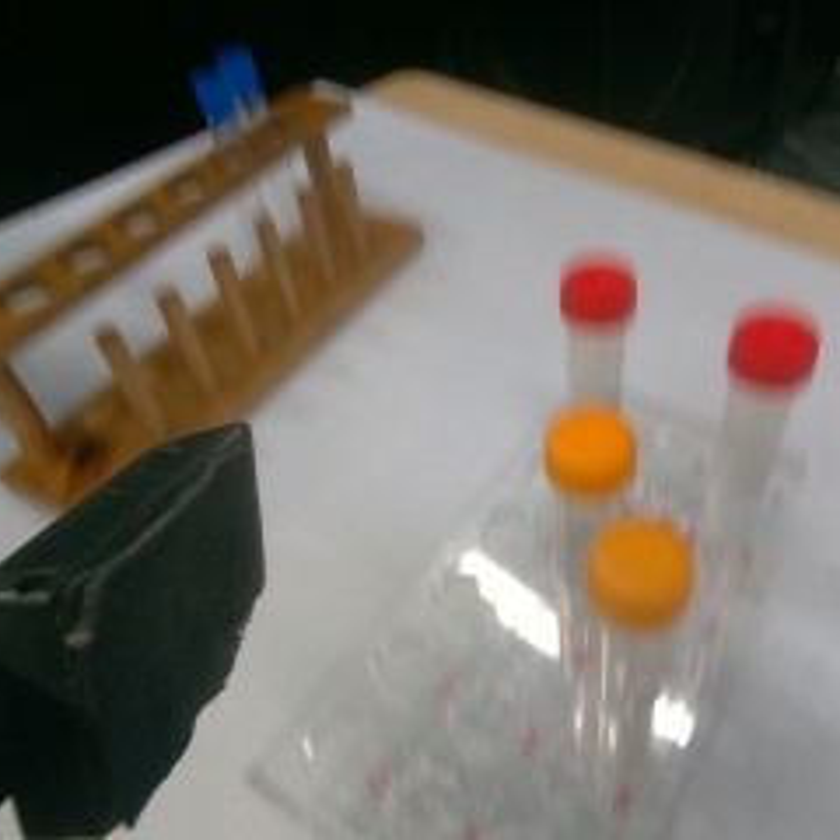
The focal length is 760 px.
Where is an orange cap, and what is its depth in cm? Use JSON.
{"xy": [638, 551], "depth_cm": 14.9}
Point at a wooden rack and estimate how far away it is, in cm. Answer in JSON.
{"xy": [187, 386], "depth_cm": 35.4}
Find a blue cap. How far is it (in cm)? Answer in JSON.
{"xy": [236, 61], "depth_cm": 34.8}
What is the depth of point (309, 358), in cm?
38.7
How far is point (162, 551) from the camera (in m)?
0.07
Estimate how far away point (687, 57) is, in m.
1.47
